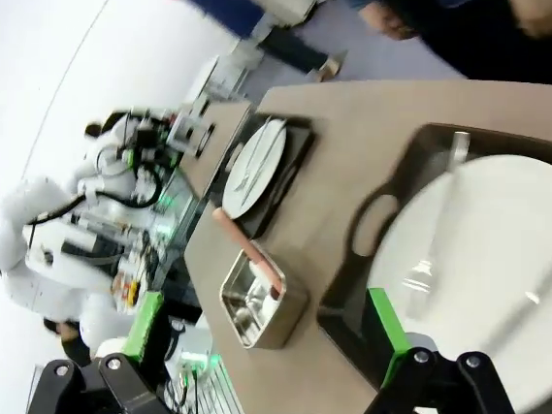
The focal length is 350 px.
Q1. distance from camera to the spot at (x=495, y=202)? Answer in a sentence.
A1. Relative to the camera, the spot at (x=495, y=202) sits at a depth of 31.7 centimeters.

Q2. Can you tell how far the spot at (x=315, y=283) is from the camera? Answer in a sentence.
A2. The range from the camera to the spot at (x=315, y=283) is 51.1 centimeters.

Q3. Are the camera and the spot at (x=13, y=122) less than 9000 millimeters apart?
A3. yes

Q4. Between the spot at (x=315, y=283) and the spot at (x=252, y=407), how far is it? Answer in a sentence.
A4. A straight line from the spot at (x=252, y=407) to the spot at (x=315, y=283) would be 22.9 centimeters long.

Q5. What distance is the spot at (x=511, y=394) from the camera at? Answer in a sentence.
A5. The estimated depth of the spot at (x=511, y=394) from the camera is 22.0 centimeters.

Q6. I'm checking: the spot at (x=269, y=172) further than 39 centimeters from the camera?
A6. yes

